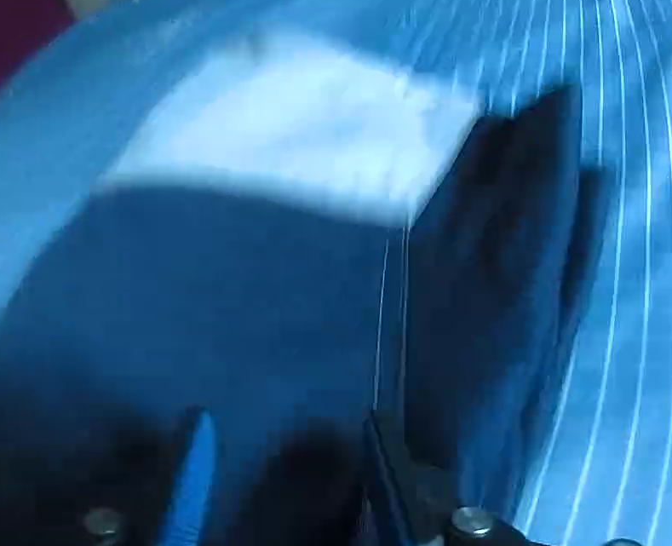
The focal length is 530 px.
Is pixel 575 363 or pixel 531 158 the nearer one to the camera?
pixel 575 363

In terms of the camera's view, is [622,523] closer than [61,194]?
Yes

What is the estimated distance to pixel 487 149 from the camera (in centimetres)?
24.4

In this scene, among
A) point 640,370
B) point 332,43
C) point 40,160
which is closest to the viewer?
point 640,370

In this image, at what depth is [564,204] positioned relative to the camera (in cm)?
20.3

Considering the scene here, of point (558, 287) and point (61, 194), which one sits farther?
point (61, 194)

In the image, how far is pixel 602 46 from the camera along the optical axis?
0.931 feet

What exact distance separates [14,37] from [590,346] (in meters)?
1.41

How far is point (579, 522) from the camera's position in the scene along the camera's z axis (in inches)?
5.12

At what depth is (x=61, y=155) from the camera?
42.6cm

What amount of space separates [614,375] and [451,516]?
0.11m

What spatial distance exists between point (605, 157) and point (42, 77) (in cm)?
77.1

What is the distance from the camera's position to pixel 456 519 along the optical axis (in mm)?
79

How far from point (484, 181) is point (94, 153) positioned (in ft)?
1.06

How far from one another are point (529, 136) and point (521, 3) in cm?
18.6

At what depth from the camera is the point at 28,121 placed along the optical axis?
21.51 inches

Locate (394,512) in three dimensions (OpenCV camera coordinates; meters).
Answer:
(0.011, 0.041, 0.084)

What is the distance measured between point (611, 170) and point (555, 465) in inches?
5.59

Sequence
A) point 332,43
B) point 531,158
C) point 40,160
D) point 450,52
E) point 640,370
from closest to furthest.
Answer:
point 640,370 → point 531,158 → point 450,52 → point 332,43 → point 40,160

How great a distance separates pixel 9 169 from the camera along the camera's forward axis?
1.507ft

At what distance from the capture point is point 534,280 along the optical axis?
7.29 inches

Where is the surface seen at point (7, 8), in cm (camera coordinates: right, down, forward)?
(-81.5, -68.5, 101.3)

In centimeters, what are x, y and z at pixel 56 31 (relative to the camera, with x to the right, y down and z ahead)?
(-73.6, -66.4, 115.8)
